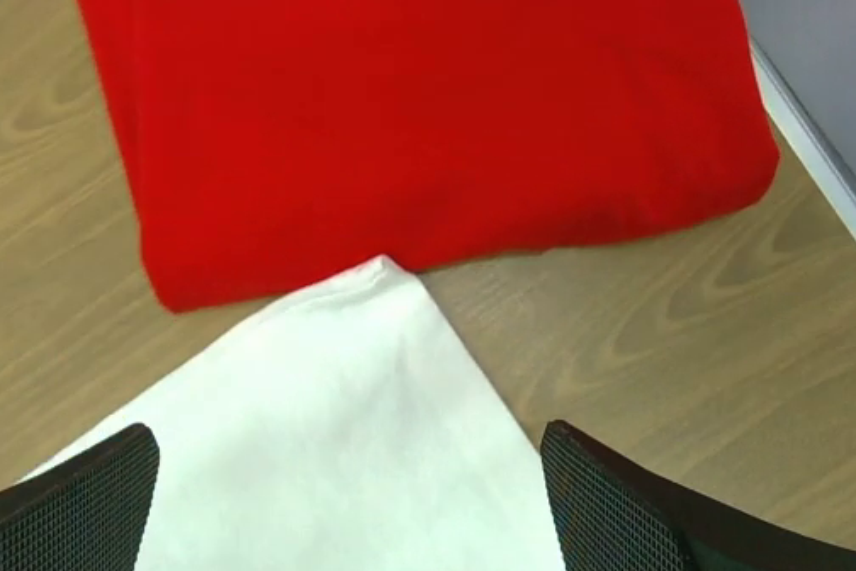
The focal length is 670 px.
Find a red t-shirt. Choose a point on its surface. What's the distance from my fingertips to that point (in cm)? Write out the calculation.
Where the fingertips would meet: pixel (344, 438), depth: about 14.9 cm
Red t-shirt: pixel (418, 92), depth: about 25.9 cm
Ahead = object depth - fingertip depth = 25.9 - 14.9 = 11.0 cm
Right of the fingertips: about 2.4 cm
Down from the fingertips: about -12.0 cm
Total distance = sqrt(ahead^2 + right^2 + down^2) = sqrt(11.0^2 + 2.4^2 + (-12.0)^2) = 16.5 cm
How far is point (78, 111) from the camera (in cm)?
30.6
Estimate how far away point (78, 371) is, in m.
0.302
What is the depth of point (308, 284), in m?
0.280
